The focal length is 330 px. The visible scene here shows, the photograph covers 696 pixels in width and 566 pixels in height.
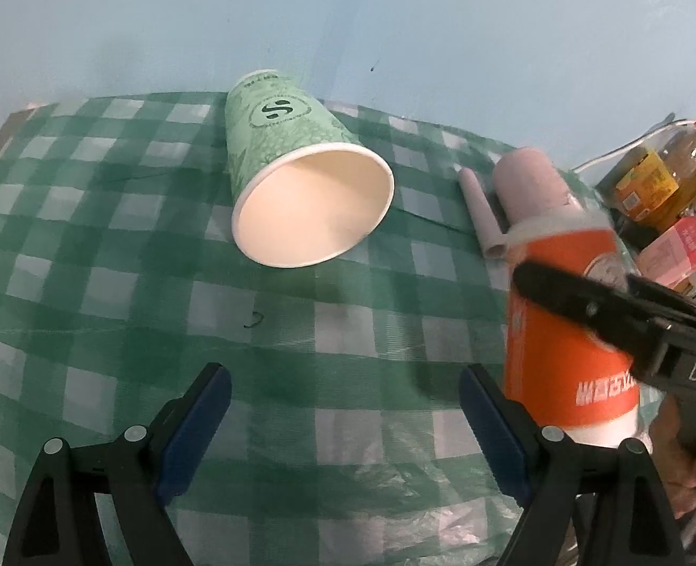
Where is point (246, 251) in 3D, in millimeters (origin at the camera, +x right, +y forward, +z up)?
(-53, 164, 16)

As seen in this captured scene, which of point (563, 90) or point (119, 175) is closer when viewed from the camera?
point (119, 175)

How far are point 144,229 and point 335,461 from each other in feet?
0.57

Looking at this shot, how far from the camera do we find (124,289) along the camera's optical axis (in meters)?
0.15

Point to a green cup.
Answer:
[293, 169]

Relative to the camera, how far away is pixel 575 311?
0.11m

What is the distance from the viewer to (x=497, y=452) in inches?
2.99

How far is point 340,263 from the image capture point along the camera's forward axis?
206 mm

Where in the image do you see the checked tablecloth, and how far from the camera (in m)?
(81, 248), 0.152 m

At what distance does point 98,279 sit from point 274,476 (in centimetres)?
14.6

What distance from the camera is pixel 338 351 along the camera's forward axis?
0.18 meters

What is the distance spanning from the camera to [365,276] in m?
0.21

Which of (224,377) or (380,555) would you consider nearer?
(224,377)

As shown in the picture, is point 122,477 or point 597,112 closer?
point 122,477

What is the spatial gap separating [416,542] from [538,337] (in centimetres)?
12.8

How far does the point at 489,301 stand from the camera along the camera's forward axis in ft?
0.76

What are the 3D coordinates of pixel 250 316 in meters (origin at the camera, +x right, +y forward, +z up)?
(-0.053, 0.171, -0.018)

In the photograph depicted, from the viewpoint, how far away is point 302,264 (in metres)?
0.19

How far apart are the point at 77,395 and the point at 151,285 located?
0.08 m
